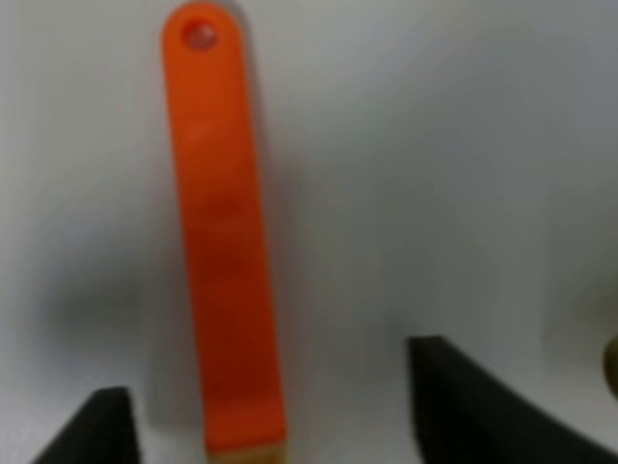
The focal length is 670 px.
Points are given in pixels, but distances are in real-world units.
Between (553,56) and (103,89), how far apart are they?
8.6 centimetres

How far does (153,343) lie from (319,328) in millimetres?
33

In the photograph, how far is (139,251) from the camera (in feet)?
0.429

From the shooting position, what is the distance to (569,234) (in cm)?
13.3

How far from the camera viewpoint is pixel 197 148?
0.403 feet

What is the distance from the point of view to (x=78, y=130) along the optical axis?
0.128 m

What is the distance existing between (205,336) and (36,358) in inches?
1.35

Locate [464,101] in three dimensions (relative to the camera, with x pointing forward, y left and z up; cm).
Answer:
(13.0, -3.0, 2.5)

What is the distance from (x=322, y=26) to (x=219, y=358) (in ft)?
0.215

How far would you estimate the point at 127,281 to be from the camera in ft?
0.430

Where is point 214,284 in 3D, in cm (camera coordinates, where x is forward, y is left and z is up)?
(12.4, 1.7, -1.0)

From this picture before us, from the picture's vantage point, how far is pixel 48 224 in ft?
0.424

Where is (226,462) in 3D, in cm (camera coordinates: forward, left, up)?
(12.7, 1.5, -4.3)

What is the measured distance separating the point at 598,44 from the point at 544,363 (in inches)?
2.50

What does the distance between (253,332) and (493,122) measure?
0.061 m

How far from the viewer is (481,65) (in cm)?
13.0

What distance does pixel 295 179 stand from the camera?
13.1cm

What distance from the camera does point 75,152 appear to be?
0.129m
